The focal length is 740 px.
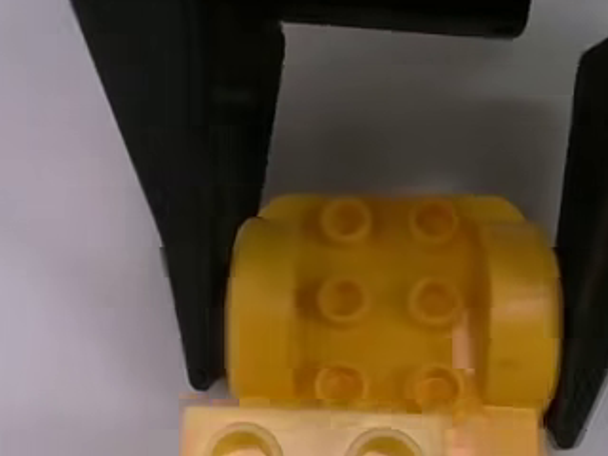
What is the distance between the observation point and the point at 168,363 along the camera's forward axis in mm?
154

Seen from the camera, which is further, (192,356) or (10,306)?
(10,306)

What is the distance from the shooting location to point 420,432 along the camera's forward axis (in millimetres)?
90

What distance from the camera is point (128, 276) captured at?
16.4 cm

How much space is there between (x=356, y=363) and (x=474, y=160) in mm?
69

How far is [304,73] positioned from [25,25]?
0.08 metres

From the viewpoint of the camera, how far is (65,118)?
0.19 metres

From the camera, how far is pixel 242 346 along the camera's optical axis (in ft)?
0.42

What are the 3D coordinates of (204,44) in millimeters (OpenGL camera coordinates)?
(-15, 27, -113)

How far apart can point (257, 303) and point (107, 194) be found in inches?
2.56

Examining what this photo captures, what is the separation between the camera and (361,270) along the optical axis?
13.5 cm

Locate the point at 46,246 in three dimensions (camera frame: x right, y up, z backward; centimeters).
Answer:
(-5.9, -0.4, -16.9)

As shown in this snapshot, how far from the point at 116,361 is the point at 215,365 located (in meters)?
0.03

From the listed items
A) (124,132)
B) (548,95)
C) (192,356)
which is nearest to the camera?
(124,132)

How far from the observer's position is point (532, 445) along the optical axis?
4.79 inches

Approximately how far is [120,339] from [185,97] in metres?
0.07

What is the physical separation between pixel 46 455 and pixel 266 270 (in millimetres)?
63

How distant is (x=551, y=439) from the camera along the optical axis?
0.467 feet

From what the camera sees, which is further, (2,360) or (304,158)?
(304,158)

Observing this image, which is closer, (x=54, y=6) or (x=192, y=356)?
(x=192, y=356)

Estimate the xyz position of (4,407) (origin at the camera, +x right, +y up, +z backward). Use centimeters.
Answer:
(-6.3, -3.8, -15.1)

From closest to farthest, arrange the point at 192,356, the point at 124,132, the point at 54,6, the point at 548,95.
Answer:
the point at 124,132
the point at 192,356
the point at 548,95
the point at 54,6

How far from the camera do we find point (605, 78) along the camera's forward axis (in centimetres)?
12.4
